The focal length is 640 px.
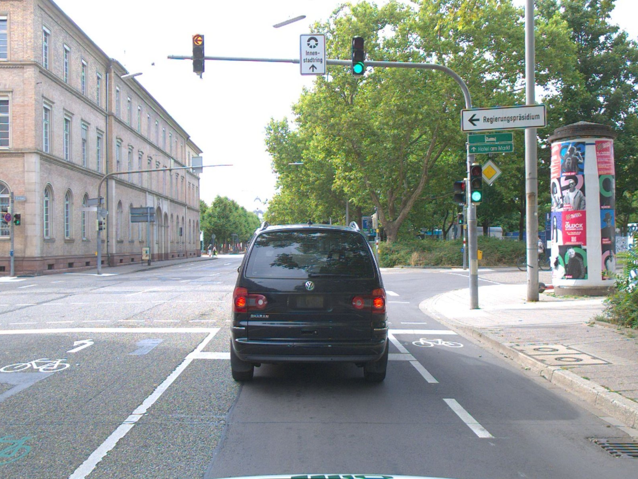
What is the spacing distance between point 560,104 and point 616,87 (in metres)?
4.73

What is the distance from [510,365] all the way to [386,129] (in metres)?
27.0

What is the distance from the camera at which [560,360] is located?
26.7 feet

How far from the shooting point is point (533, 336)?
32.8 ft

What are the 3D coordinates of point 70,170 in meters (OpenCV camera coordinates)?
(-14.31, -3.77, 36.77)

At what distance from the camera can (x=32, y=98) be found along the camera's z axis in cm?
3184

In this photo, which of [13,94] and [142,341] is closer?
[142,341]

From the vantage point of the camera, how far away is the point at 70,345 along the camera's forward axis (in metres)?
9.75

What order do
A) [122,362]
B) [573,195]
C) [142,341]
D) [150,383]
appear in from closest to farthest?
[150,383]
[122,362]
[142,341]
[573,195]

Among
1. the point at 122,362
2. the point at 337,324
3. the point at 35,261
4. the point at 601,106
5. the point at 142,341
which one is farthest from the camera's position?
the point at 601,106

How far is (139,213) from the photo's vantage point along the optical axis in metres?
48.3

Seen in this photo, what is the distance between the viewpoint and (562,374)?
7.47 meters

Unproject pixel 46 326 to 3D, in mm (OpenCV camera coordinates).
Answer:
(-5093, 1548, 11956)

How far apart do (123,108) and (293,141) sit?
16.3m

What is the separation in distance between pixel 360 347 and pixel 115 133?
138ft

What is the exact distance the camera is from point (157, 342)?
983 centimetres

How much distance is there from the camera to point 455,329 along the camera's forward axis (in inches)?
461

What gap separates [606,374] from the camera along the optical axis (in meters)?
7.17

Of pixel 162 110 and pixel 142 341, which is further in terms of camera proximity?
pixel 162 110

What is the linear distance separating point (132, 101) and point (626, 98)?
35.0 metres

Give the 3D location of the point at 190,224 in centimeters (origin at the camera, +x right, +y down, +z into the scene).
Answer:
(-1598, -182, 7951)

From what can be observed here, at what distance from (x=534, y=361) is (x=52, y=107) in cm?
3222

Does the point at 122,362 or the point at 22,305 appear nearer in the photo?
the point at 122,362
